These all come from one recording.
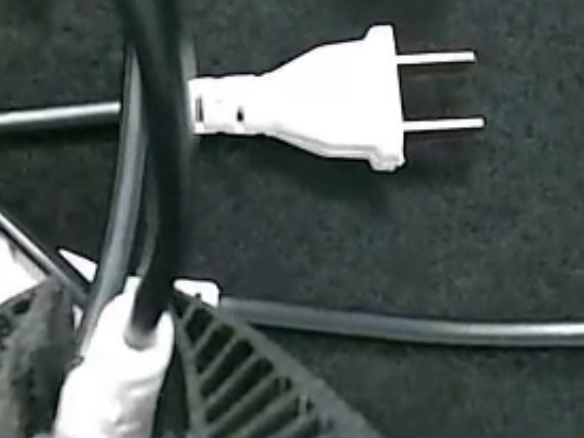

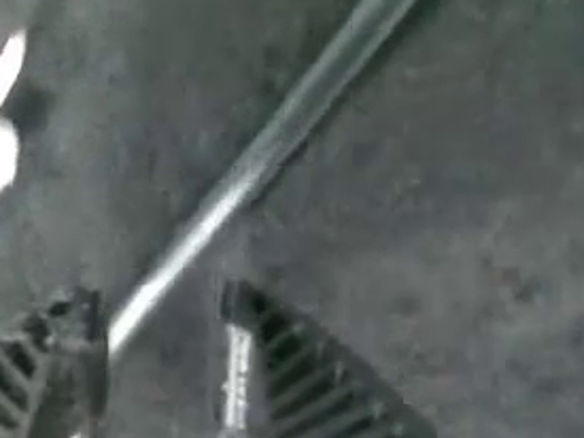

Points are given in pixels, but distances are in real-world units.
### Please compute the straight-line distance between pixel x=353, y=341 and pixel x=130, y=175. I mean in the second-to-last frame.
around 4.8 centimetres

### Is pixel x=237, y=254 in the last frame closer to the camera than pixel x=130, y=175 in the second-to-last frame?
yes

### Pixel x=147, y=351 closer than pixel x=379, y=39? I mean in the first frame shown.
yes

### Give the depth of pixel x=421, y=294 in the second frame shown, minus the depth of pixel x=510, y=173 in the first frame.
-4.5 centimetres

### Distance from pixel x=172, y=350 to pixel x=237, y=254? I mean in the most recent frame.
around 1.9 centimetres

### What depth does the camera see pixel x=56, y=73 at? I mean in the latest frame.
around 12.1 centimetres

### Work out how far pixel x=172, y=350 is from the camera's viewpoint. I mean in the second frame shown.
around 14.4 centimetres

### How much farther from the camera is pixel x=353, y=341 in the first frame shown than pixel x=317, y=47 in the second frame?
5.0 centimetres

